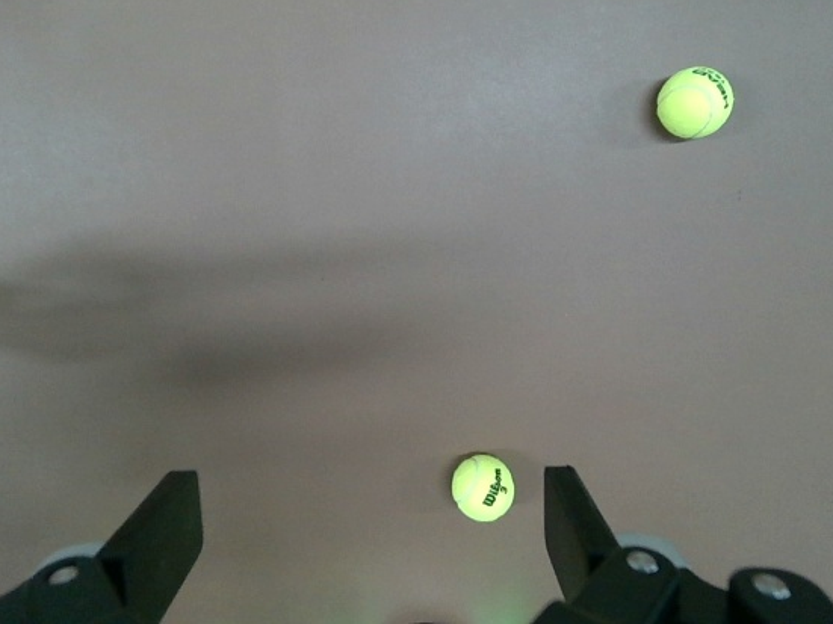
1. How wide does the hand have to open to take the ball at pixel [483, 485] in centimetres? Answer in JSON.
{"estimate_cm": 6.8}
